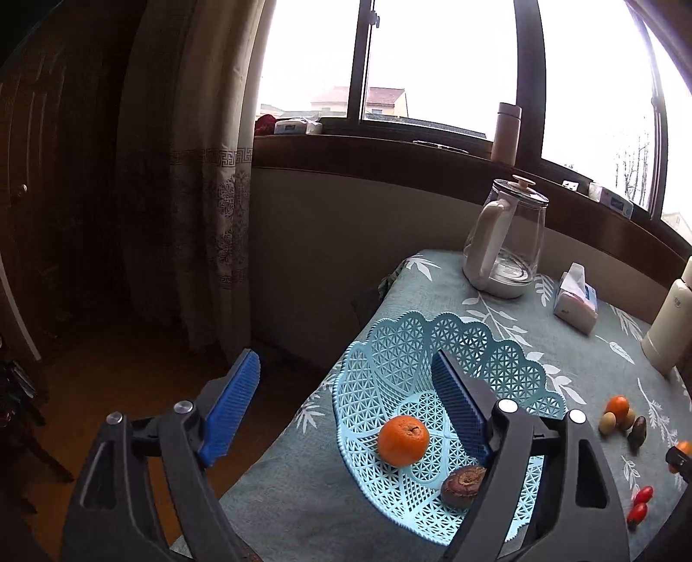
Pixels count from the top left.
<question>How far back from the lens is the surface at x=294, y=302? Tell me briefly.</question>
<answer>About 37.6 inches from the camera.</answer>
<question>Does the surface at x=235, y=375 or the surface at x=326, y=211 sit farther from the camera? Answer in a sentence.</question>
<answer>The surface at x=326, y=211 is further.</answer>
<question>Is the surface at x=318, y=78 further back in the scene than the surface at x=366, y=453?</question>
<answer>yep</answer>
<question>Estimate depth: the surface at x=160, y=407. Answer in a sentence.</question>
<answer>It's roughly 31.5 inches from the lens.</answer>
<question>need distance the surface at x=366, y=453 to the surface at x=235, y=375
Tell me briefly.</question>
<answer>Estimated: 4.6 inches.</answer>
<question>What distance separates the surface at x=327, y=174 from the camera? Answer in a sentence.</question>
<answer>It's about 27.9 inches away.</answer>
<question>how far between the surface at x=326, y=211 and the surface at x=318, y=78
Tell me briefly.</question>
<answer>19.5 inches</answer>
